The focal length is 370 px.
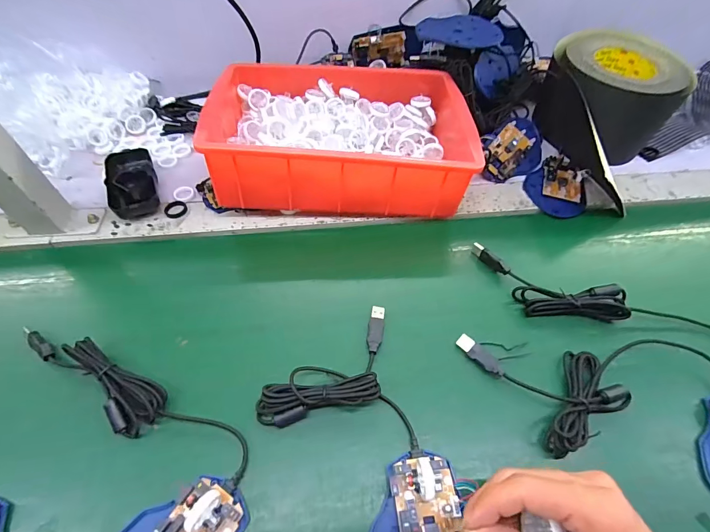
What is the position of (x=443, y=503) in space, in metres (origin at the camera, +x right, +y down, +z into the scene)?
(0.064, 0.172, 0.267)

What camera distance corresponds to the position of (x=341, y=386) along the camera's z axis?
30.3cm

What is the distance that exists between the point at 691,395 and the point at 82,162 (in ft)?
2.350

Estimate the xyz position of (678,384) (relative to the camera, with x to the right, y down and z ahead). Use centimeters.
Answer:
(29.0, 10.6, 33.1)

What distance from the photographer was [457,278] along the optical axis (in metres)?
0.399

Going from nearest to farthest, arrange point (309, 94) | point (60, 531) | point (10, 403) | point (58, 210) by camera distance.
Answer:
point (60, 531)
point (10, 403)
point (58, 210)
point (309, 94)

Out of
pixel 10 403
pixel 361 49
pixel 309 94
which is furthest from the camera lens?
pixel 361 49

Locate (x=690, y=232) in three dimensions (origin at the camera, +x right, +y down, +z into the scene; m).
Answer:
(0.396, -0.040, 0.435)

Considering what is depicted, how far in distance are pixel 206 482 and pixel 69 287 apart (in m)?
0.256

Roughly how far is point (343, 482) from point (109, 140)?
1.700 ft

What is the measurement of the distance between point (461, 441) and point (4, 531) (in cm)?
33.5

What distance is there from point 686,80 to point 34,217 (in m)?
0.767

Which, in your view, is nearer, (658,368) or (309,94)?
(658,368)

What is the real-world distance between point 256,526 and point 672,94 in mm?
635

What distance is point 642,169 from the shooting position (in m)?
0.507

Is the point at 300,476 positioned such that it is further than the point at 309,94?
No

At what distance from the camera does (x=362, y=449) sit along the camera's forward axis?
11.66 inches

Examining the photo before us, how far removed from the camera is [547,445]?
0.967 feet

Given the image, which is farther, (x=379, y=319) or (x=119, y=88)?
(x=119, y=88)

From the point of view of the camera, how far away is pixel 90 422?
0.303m

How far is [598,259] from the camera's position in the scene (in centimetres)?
42.0

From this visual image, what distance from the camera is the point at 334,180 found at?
0.386 metres

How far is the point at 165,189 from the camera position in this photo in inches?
18.21
